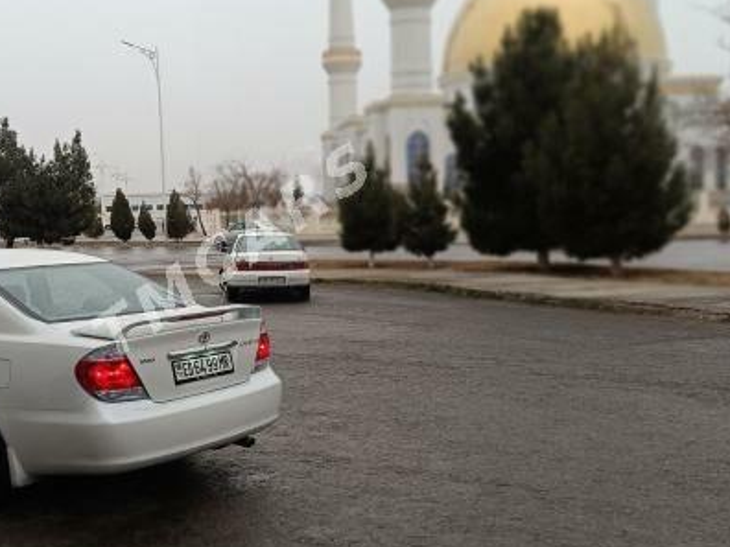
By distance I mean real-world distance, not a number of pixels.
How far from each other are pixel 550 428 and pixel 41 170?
20865 millimetres

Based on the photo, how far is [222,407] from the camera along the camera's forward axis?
5640 mm

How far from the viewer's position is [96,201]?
28454 mm

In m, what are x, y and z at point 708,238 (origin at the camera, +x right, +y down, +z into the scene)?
(18.08, -1.82, 54.18)

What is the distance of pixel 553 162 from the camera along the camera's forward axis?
25.8 metres

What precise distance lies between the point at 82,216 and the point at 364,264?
454 inches

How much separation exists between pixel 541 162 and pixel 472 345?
14002mm

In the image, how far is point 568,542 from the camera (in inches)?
199

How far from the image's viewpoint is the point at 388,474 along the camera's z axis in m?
6.37

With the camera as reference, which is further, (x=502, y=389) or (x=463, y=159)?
(x=463, y=159)

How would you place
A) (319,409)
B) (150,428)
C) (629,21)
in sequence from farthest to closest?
(629,21) > (319,409) > (150,428)

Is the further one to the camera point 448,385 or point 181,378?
point 448,385

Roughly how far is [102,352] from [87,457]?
559 mm

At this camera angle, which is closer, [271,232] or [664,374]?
[664,374]

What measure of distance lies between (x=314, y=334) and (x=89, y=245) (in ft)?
79.5

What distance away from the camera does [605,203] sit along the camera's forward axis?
24863 mm

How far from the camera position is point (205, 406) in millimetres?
5527

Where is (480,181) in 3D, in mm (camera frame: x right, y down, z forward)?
(3230, -2608, 28520)

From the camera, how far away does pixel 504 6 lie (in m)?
66.7

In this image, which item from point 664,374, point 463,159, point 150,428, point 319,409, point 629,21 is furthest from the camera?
point 629,21

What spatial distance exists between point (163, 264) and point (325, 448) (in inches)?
1199

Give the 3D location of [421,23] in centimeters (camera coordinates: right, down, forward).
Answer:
(368, -1684, 6742)

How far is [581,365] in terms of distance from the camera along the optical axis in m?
11.0
